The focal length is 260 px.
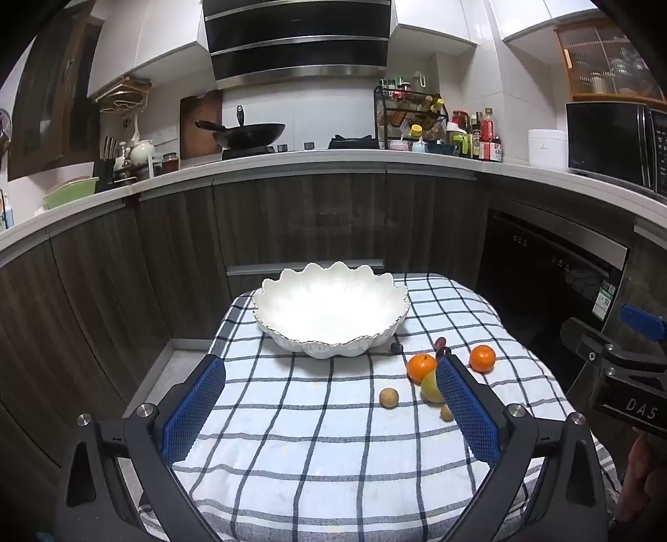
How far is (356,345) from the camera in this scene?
1.141 feet

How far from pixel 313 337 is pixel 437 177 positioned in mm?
693

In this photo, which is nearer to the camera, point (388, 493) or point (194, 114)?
point (388, 493)

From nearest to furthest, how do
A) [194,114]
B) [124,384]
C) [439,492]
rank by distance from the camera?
[439,492], [124,384], [194,114]

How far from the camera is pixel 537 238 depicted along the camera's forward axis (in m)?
0.546

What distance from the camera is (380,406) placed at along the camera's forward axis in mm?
308

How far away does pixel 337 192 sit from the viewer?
2.616 ft

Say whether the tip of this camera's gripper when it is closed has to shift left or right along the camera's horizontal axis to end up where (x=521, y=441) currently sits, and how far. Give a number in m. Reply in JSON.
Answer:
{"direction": "right", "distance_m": 0.054}

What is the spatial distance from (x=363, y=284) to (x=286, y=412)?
1.075 feet

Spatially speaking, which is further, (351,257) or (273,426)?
(351,257)

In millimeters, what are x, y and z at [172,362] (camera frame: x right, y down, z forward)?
(-749, 373, 1007)

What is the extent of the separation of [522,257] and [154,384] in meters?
1.471

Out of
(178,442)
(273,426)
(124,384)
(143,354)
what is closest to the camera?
(178,442)

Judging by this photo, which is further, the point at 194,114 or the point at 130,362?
the point at 194,114

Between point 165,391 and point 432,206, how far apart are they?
4.208 feet

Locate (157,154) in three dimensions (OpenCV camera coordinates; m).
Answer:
(-0.959, -0.720, 1.044)

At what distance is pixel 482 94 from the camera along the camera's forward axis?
0.789 m

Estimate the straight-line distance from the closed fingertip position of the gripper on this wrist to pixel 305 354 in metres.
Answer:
0.294

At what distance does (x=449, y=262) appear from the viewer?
0.918 meters

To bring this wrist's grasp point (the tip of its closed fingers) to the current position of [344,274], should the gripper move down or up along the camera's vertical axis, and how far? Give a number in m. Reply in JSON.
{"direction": "up", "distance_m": 0.057}

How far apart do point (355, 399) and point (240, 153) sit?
3.231 ft

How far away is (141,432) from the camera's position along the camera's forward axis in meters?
0.051

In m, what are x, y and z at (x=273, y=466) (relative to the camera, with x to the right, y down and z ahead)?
(-0.064, 0.203, 0.227)

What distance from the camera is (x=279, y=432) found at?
0.272m

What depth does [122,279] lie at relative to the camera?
71.5 centimetres

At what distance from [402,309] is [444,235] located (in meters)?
0.572

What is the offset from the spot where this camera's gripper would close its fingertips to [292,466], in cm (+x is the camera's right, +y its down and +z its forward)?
(-4.2, 16.6, 9.8)
